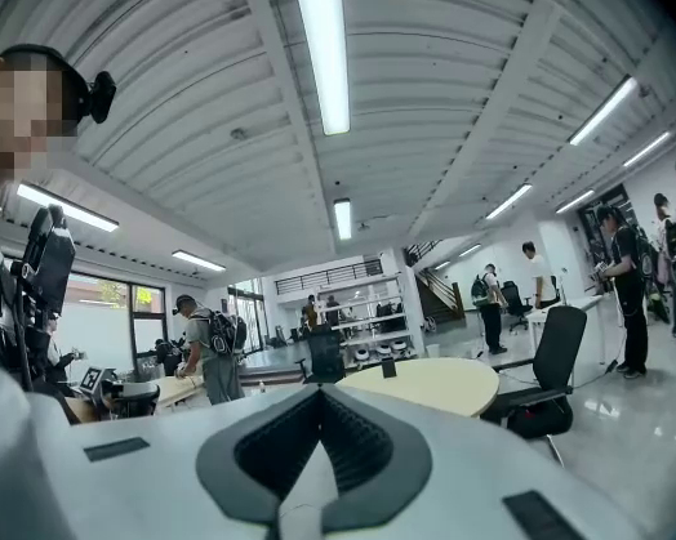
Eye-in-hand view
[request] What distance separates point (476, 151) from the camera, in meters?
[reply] 1.98
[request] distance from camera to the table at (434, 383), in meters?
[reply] 0.94
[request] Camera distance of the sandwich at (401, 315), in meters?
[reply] No sandwich in view.
